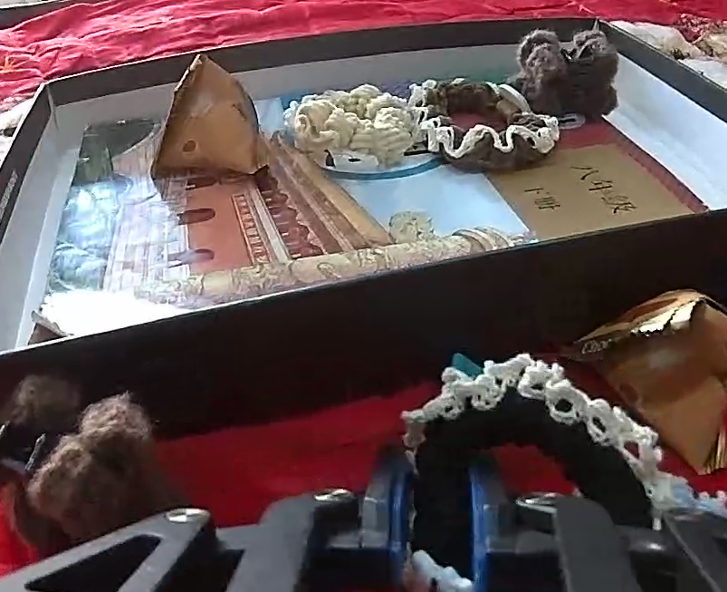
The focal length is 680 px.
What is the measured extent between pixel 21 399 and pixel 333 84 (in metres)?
0.25

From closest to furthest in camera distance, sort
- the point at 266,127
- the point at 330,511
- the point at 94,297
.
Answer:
the point at 330,511, the point at 94,297, the point at 266,127

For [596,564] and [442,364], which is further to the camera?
[442,364]

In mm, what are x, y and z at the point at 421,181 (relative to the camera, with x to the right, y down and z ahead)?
(23, -47, 274)

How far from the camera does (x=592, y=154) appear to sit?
288 millimetres

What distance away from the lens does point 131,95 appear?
323 millimetres

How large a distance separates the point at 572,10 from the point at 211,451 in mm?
470

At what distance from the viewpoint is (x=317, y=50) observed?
13.30 inches

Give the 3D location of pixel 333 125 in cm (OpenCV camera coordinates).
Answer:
(-1.3, -6.8, 26.3)

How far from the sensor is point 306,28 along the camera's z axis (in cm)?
46.7

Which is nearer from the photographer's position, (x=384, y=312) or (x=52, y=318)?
(x=384, y=312)

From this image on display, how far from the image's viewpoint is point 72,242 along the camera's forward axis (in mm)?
248

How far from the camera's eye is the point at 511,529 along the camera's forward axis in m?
0.10

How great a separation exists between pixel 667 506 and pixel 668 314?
54 mm

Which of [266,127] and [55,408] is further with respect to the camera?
[266,127]

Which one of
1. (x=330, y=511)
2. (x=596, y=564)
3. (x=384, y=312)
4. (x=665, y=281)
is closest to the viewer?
(x=596, y=564)

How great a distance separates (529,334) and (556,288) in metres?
0.02

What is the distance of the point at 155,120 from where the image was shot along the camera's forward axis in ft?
1.08

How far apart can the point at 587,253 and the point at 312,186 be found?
130 mm

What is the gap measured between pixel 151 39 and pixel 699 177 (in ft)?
1.28

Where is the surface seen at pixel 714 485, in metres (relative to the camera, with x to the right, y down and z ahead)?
(0.092, 0.051, 0.157)

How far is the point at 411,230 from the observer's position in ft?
0.80

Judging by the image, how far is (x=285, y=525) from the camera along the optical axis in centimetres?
9.2
